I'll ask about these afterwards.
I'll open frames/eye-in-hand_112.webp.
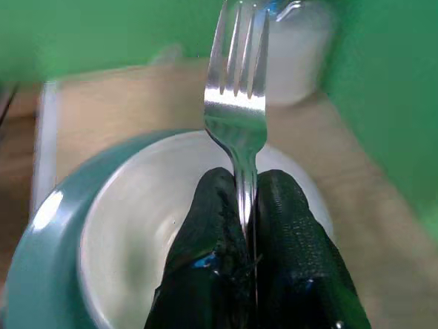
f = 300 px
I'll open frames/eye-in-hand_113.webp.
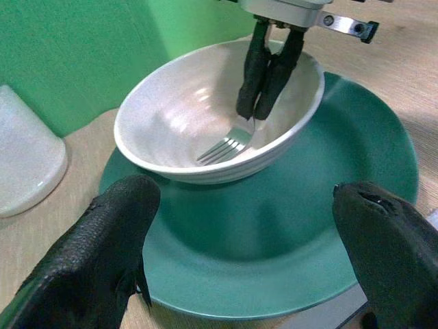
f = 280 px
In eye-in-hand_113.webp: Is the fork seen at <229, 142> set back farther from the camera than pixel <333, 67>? No.
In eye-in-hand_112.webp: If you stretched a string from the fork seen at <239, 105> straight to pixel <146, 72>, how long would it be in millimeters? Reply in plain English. The fork seen at <239, 105> and pixel <146, 72> are 300 mm apart.
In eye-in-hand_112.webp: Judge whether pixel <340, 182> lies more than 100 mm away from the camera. Yes.
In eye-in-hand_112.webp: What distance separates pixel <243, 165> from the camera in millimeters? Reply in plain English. Relative to the camera, pixel <243, 165> sits at a depth of 97 mm.
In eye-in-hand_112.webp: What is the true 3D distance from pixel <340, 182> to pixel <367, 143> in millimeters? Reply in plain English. Measured in 3D, the distance from pixel <340, 182> to pixel <367, 143> is 52 mm.
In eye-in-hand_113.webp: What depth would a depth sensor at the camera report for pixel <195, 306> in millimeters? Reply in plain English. Along the camera's viewing axis, pixel <195, 306> is 150 mm out.
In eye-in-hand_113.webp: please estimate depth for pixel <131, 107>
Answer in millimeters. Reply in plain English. The estimated depth of pixel <131, 107> from the camera is 229 mm.
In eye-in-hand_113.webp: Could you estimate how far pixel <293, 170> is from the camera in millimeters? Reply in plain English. In camera coordinates, pixel <293, 170> has a depth of 212 mm.
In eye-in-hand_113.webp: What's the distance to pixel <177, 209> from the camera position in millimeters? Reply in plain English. Pixel <177, 209> has a depth from the camera of 213 mm.
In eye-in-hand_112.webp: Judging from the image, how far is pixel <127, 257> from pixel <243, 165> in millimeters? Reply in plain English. In the real scene, pixel <127, 257> and pixel <243, 165> are separated by 139 mm, point to point.
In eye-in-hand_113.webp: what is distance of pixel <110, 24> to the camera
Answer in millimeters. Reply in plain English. The depth of pixel <110, 24> is 307 mm.
